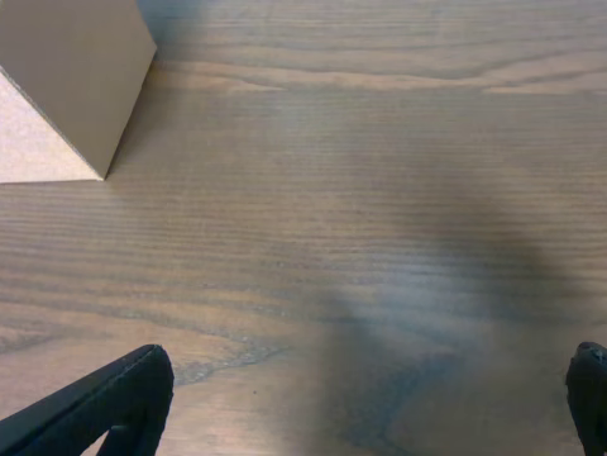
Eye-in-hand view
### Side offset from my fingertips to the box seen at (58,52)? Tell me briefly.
About 6.3 inches to the left, I think.

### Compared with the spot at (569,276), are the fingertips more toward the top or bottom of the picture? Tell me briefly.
The fingertips are closer to the bottom edge than the spot at (569,276).

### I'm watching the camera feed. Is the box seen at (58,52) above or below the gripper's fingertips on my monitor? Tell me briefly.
In the picture, the box seen at (58,52) is above the gripper's fingertips.

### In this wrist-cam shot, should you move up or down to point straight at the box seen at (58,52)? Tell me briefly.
In the picture, up.

